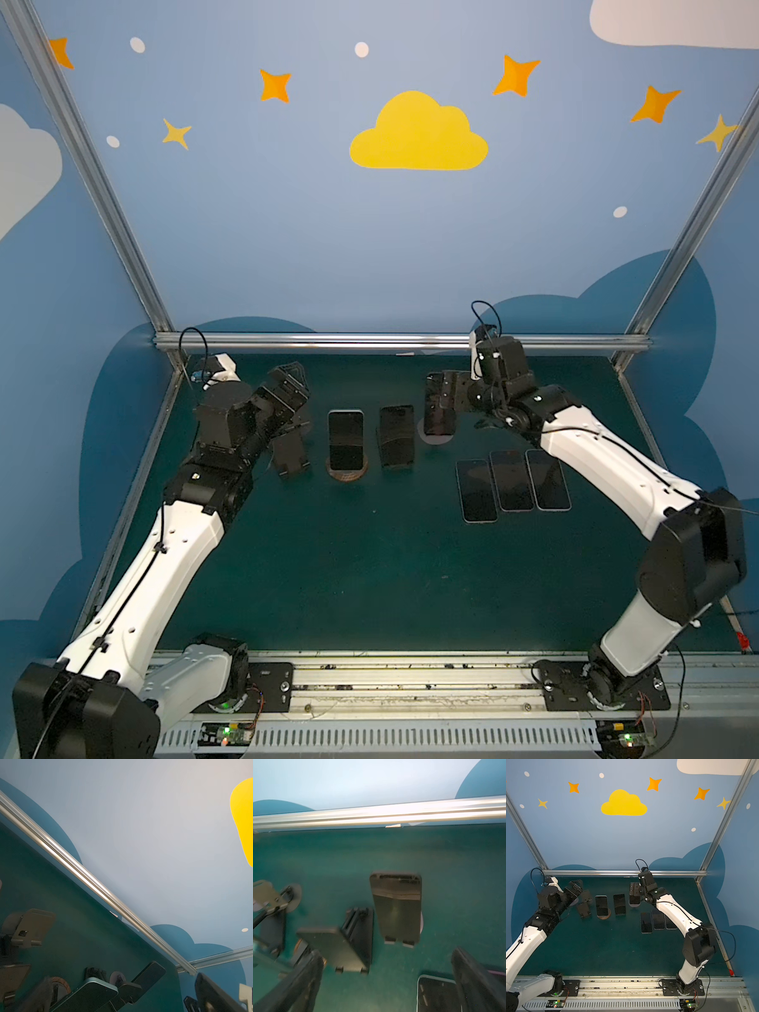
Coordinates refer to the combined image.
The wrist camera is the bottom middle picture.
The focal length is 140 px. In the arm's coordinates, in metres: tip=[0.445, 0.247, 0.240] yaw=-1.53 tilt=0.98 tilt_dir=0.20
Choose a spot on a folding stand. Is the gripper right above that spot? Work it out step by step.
Folding stand: pixel (360, 931)
Where the gripper would land: (408, 955)
Offset right in the picture ≈ -0.102 m
Offset up in the picture ≈ 0.045 m
Picture right, in the arm's axes = (cos(yaw), sin(yaw)) = (cos(-1.53), sin(-1.53)) = (0.041, -0.999)
Picture up, in the arm's axes = (-sin(yaw), cos(yaw)) = (0.999, 0.041)
Move = offset right × picture right + offset up × picture up = -0.102 × (0.041, -0.999) + 0.045 × (0.999, 0.041) = (0.041, 0.104) m
Target = tip + move = (0.445, 0.247) + (0.041, 0.104) = (0.486, 0.351) m
Distance to move = √(0.041² + 0.104²) = 0.112 m
Lined up (within 0.02 m)? 0.112 ≥ 0.02, so no
